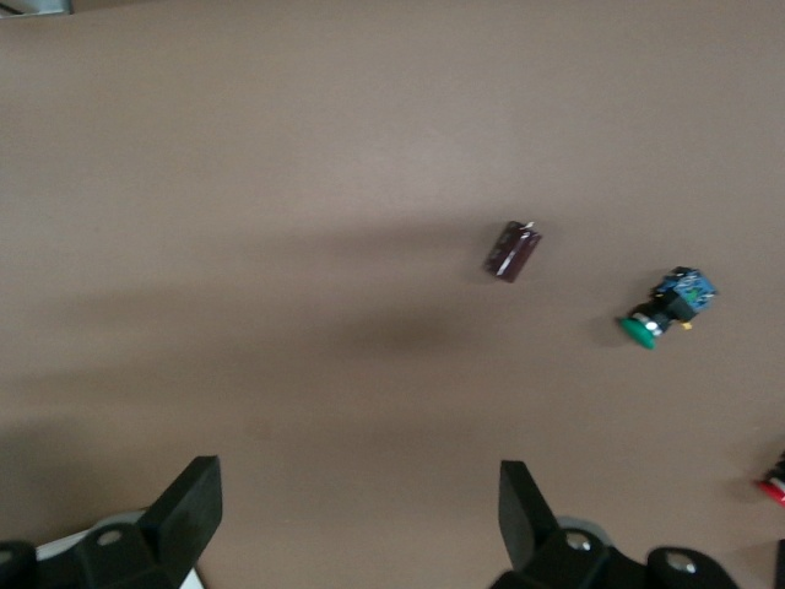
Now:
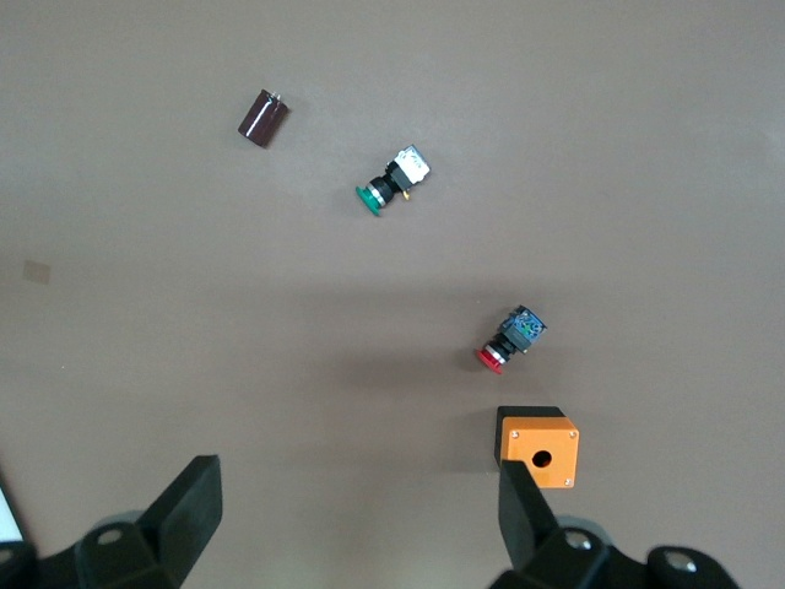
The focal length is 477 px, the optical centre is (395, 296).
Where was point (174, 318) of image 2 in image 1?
[408, 466]
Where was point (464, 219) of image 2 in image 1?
[743, 338]
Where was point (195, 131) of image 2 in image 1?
[431, 269]
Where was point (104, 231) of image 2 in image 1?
[331, 382]
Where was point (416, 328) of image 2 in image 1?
[683, 459]
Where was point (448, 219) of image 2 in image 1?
[724, 340]
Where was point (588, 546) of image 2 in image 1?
on the gripper
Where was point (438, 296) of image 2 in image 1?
[710, 424]
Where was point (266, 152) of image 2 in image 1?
[513, 286]
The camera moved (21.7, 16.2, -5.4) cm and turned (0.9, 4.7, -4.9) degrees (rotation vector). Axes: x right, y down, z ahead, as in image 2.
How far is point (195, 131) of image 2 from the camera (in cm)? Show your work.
Match in image 1: (431, 269)
Lens distortion: small
Without the rotation = (431, 269) rotated by (-0.9, -4.7, 4.9) degrees = (394, 278)
Shift in x = 394 - 195 = 199 px
Pixels from centre = 394 - 395 = -1 px
Depth = (focal length * move right - pixels from centre * move ahead) / shift = (477 * 21.7 - (-1) * (-5.4)) / 199 = (10350.9 - 5.4) / 199 = 10345.5 / 199 = 52.0 cm
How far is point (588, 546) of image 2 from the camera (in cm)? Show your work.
Match in image 1: it moves with the camera, so can't triangulate
Depth: about 10.1 cm
